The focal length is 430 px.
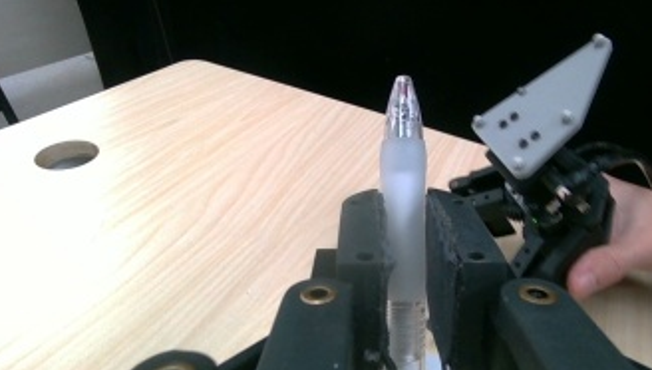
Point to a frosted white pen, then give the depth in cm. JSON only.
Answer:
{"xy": [402, 207], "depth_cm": 9.6}

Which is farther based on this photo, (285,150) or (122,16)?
(122,16)

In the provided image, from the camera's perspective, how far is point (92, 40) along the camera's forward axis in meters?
1.27

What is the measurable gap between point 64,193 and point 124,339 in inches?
6.29

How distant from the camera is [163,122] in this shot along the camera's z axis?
0.46m

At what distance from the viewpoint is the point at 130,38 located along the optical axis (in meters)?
1.27

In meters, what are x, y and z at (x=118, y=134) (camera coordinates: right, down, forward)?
(-0.202, -0.049, 0.439)

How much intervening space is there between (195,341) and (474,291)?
0.740 ft

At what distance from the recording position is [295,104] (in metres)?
0.52

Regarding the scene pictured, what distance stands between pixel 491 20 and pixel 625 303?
582 millimetres

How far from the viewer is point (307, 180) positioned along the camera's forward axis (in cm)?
39.6

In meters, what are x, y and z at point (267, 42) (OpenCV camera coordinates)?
(-0.140, -0.345, 1.071)

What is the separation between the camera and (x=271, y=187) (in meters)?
0.38

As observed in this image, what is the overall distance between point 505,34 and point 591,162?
23.60 inches

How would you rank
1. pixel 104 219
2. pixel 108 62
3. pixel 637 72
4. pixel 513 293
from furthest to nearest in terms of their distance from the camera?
pixel 108 62 > pixel 637 72 > pixel 104 219 > pixel 513 293

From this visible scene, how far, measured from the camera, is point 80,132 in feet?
1.43

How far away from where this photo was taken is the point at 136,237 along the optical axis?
325 mm

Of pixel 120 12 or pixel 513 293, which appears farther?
pixel 120 12
